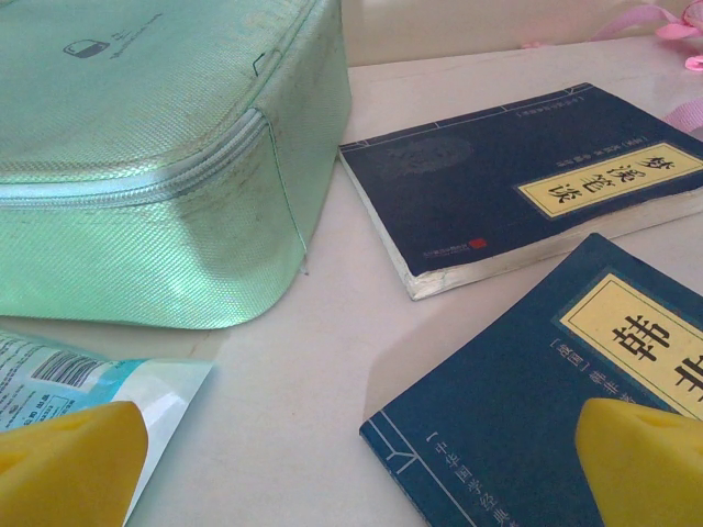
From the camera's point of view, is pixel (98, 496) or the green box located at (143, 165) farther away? the green box located at (143, 165)
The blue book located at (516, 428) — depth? ~14.9 centimeters
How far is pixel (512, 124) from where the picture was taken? ~27.4 centimeters
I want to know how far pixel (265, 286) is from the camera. ~19.8 centimeters
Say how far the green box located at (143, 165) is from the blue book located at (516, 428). ~15.4 centimeters
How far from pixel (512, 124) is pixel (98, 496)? ~27.9 centimeters
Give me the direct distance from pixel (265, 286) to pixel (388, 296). ~5.8 centimeters
